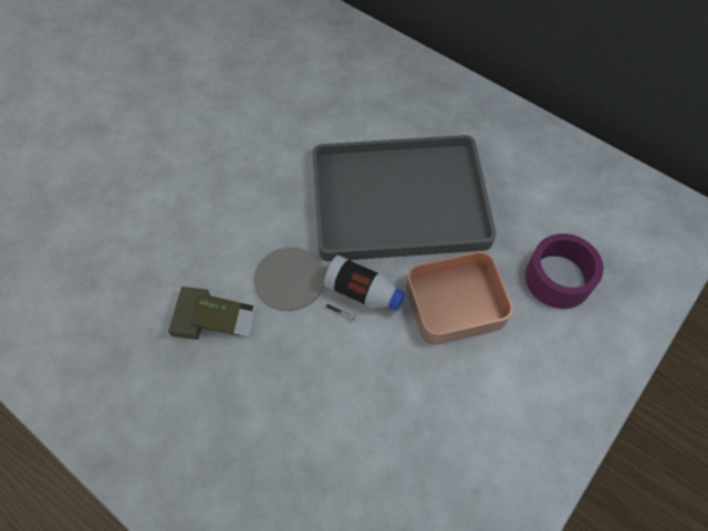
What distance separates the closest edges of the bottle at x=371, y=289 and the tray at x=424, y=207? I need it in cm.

0.8

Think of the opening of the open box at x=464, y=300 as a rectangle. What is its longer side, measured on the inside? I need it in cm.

12.1

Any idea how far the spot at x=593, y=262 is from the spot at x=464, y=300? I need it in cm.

18.8

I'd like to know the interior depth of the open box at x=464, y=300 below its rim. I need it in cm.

3.4

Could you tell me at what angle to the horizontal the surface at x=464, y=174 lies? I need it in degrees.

0

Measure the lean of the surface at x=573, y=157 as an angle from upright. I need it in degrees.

90

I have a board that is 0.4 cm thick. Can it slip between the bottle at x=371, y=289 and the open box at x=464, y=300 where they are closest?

yes

